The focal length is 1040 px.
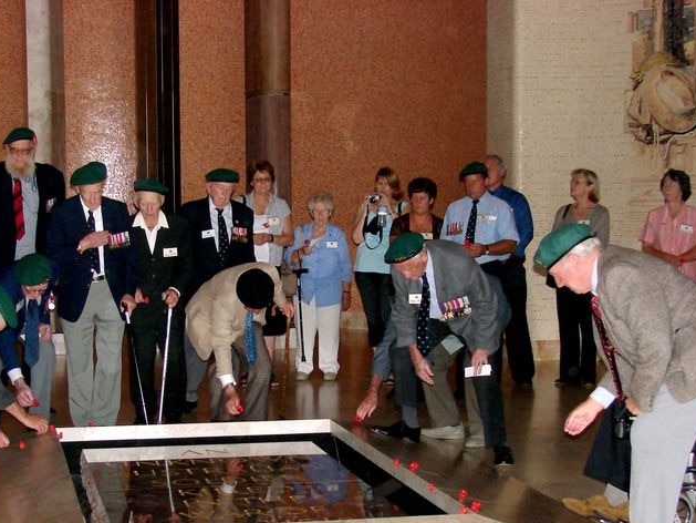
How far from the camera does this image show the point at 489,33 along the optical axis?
36.1ft

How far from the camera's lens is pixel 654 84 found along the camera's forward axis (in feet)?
34.7

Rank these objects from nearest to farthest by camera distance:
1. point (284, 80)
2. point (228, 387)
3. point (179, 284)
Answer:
point (228, 387) → point (179, 284) → point (284, 80)

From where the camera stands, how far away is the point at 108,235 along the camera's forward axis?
277 inches

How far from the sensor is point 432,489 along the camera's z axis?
5.44 meters

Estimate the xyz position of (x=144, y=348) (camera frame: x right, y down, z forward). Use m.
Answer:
(-1.42, 0.61, 7.25)

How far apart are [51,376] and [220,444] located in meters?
1.31

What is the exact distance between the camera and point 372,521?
456 cm

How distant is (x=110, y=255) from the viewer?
7064 mm

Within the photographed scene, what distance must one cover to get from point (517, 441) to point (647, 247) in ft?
9.80

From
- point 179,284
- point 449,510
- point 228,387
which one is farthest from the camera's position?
point 179,284

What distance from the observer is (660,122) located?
10.6m

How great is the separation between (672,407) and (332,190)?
8.55 m

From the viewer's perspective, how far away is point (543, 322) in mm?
10647

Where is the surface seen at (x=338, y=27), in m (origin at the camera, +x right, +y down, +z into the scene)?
(-0.12, -2.75, 12.28)

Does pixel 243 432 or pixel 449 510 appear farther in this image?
pixel 243 432

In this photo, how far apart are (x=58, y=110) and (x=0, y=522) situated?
23.1 feet

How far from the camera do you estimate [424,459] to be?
6.14m

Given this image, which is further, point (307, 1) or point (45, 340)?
point (307, 1)

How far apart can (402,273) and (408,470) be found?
120 cm

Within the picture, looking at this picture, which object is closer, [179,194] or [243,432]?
[243,432]

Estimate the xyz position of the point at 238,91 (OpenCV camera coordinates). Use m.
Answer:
(-1.26, -1.96, 12.00)

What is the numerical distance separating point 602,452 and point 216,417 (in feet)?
9.75
